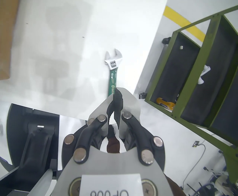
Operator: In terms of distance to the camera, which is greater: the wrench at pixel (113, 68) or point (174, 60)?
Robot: Point (174, 60) is farther.
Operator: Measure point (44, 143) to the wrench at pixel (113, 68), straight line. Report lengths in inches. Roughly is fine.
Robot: Straight line: 28 in.
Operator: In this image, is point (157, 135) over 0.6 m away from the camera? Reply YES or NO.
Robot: YES.
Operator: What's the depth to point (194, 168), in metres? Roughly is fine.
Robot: About 1.52 m.
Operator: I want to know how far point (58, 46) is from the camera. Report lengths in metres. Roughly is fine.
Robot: Looks like 0.20 m.
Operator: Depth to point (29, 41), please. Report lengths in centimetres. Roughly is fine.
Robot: The depth is 18 cm.
